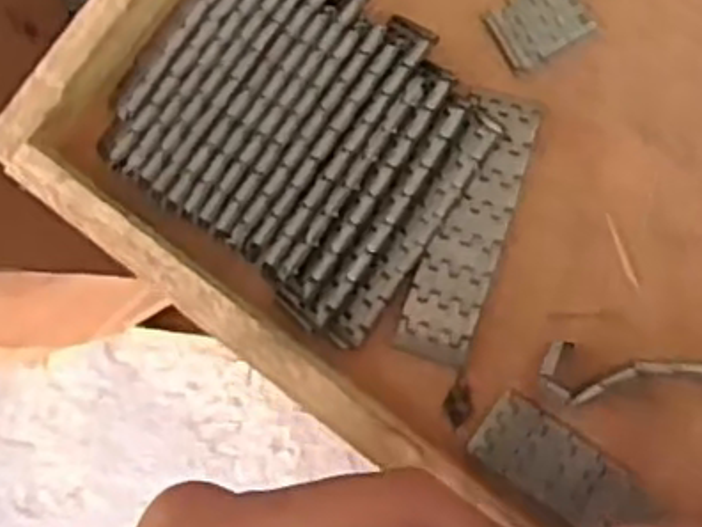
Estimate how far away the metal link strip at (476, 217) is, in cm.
33.4
